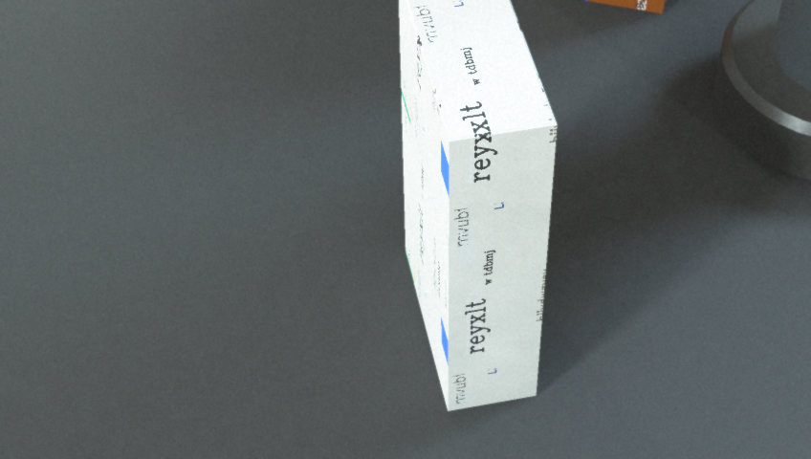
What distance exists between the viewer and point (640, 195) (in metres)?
0.72

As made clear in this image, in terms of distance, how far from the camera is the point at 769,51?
2.395ft

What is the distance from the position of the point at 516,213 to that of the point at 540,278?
0.04m

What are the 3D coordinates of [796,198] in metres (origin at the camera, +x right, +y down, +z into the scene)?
(0.179, -0.014, 0.715)

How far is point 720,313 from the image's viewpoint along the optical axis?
2.206ft

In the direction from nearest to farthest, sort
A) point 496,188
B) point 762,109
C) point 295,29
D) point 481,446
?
point 496,188
point 481,446
point 762,109
point 295,29

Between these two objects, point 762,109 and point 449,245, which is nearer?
point 449,245

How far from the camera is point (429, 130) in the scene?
1.844ft

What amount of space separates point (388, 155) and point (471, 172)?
0.21 m

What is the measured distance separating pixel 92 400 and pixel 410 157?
16.7cm

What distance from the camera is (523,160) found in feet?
1.76

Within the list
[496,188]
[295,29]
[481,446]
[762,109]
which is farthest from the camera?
[295,29]

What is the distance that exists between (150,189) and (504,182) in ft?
0.79

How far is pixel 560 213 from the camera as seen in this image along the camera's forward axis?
712mm

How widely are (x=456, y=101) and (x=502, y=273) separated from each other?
79 mm

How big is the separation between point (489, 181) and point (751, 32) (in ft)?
0.83

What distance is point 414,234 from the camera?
2.151 feet

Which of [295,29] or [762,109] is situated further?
[295,29]

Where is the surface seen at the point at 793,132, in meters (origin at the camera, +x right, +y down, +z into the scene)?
(0.175, -0.044, 0.702)

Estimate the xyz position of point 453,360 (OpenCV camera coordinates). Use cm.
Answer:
(1.9, 5.2, 61.4)

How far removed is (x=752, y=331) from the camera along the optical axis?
2.183 ft

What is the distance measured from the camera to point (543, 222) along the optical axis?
563mm

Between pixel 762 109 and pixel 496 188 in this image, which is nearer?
pixel 496 188
